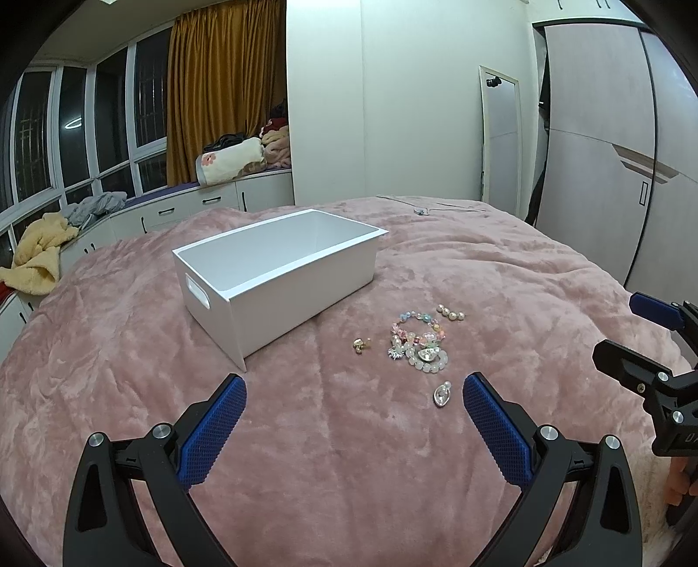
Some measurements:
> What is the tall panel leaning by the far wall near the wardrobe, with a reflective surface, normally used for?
It is a mirror, used for looking at your own reflection.
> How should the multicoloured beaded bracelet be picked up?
Gently, without pulling on the string.
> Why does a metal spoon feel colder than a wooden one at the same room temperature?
Metal conducts heat away from your hand faster than wood does.
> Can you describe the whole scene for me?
A bedroom has a bed covered in a fluffy pink blanket, with an open white container and several small pieces of jewellery on it. Behind the bed are windows, a golden-brown curtain, white cabinets and a mirror. Gripper jaws with blue pads reach in from the bottom of the view.
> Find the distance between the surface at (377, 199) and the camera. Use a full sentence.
Measured from the camera, the surface at (377, 199) is 0.885 metres away.
